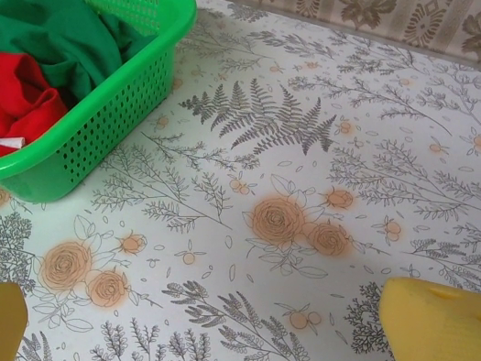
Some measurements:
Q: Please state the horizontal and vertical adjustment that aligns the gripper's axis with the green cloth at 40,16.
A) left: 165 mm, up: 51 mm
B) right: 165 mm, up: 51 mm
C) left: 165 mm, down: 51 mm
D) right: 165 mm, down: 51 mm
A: A
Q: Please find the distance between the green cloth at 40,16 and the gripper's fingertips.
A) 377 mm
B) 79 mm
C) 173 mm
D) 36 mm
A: A
